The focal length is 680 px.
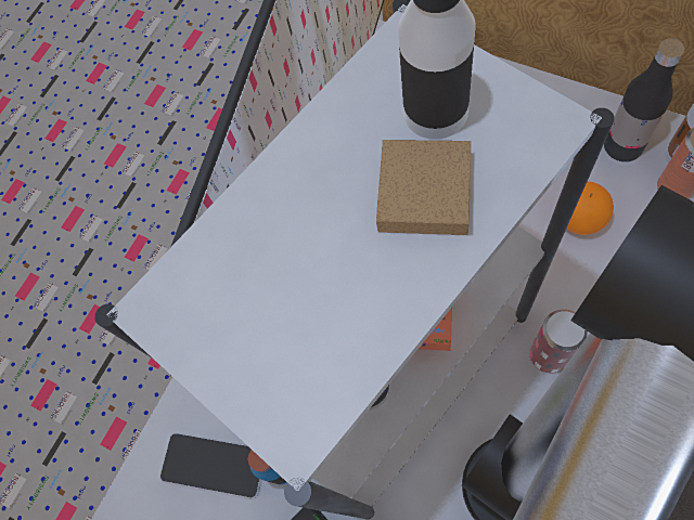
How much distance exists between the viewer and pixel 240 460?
0.943 meters

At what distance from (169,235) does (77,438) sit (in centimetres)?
63.5

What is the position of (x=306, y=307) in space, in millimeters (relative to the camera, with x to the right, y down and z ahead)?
(-29, 33, 481)

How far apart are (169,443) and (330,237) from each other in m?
0.591

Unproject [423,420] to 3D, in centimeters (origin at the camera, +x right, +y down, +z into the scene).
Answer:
(10.4, 22.0, 93.0)

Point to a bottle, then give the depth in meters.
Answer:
(644, 104), 0.920 meters

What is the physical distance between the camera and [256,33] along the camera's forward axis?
24.12 inches

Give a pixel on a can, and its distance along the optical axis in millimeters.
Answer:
(556,341), 827 millimeters

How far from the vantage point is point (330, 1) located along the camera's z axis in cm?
79.9

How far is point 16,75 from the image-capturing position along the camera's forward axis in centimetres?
239.0

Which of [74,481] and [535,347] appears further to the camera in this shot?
[74,481]

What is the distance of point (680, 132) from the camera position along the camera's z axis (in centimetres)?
98.2

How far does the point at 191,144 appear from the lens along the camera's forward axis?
2197mm

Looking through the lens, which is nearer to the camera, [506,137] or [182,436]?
[506,137]

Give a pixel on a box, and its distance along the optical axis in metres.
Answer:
[424, 186], 0.482 metres

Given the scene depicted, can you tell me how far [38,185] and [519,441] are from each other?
199.5 centimetres

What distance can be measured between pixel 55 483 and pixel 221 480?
1137 mm

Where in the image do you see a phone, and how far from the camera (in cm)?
[209,466], 94.5 cm

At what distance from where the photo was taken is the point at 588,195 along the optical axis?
96.0cm

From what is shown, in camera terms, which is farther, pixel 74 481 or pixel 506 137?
pixel 74 481

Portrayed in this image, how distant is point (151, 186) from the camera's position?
215.6 cm
